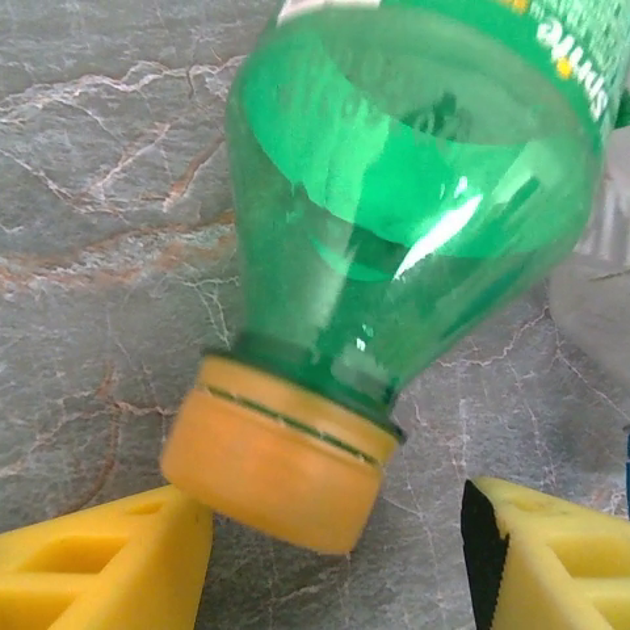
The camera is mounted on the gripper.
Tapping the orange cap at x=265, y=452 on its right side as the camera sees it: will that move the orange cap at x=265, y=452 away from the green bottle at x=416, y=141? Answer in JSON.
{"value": "yes"}

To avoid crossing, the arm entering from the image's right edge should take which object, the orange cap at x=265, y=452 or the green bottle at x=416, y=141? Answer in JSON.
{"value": "the green bottle"}

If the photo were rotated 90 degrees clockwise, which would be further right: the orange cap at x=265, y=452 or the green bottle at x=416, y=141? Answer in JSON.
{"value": "the green bottle"}

